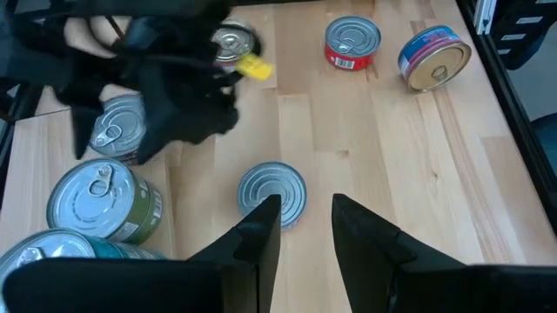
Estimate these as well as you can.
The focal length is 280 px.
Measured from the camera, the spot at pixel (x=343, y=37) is 43.4 cm away.
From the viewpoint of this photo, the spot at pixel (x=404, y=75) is 40.0 cm away.
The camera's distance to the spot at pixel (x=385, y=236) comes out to 7.1 cm.
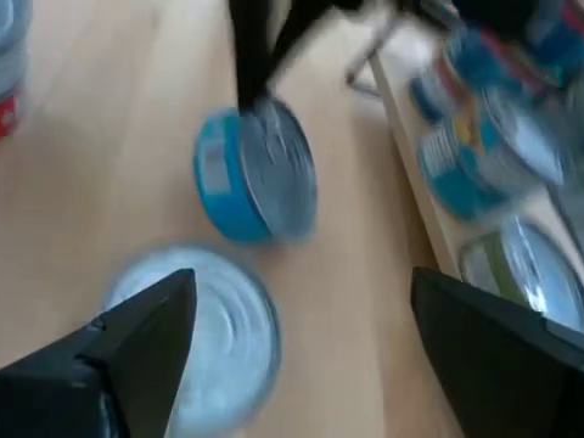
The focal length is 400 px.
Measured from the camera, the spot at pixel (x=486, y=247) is 26.3 cm away.
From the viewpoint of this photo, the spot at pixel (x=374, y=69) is 36.6 cm away.
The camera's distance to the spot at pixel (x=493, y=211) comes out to 30.3 cm.
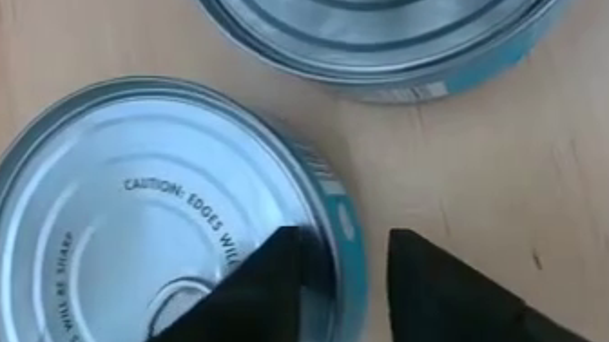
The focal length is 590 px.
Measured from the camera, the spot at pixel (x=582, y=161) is 12.0 cm away.
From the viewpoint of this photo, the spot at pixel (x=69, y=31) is 15.6 cm away.
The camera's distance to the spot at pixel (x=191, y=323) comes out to 6.8 cm.
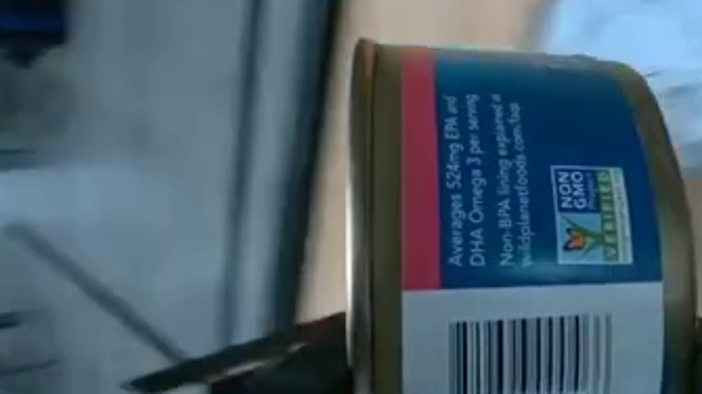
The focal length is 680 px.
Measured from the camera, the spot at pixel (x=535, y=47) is 28.2 cm away.
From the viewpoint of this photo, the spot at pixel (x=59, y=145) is 277.9 cm away.
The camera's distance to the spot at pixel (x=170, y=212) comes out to 226.1 cm.
